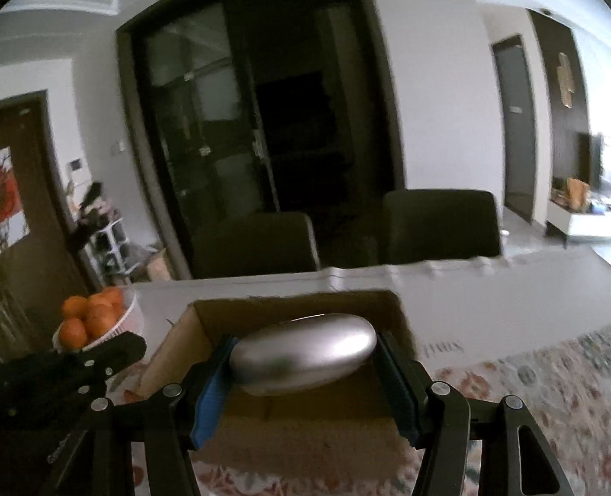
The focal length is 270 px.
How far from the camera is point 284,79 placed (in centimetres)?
128.5

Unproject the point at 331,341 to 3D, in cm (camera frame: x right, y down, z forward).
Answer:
(1.0, 3.5, 9.6)

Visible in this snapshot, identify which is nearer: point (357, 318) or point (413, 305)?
point (357, 318)

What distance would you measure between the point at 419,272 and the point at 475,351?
23.9cm

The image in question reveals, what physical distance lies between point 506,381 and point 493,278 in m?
0.262

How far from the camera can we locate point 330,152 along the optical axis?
1.455m

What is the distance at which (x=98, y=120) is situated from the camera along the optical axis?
1.299 meters

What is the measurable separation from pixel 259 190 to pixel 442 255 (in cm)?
112.7

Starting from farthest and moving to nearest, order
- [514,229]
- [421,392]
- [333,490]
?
[514,229] > [333,490] > [421,392]

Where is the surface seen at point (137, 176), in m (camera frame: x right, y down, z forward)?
(-1.103, -0.493, 1.472)

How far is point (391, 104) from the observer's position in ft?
3.653

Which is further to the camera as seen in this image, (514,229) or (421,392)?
(514,229)

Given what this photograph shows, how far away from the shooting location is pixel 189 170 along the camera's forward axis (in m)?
1.536

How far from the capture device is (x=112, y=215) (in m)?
1.544

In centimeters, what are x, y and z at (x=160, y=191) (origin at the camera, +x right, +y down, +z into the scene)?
(-96.2, -39.4, 157.0)

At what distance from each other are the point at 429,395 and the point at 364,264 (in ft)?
5.529

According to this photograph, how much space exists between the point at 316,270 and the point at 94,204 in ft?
5.766

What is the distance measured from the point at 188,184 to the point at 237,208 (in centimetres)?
37.4

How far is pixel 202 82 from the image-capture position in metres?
1.272

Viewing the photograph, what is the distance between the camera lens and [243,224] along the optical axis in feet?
2.303

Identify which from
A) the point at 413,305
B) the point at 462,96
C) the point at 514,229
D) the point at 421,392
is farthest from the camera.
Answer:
the point at 514,229

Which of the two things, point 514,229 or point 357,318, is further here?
point 514,229

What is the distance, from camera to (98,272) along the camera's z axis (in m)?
1.588
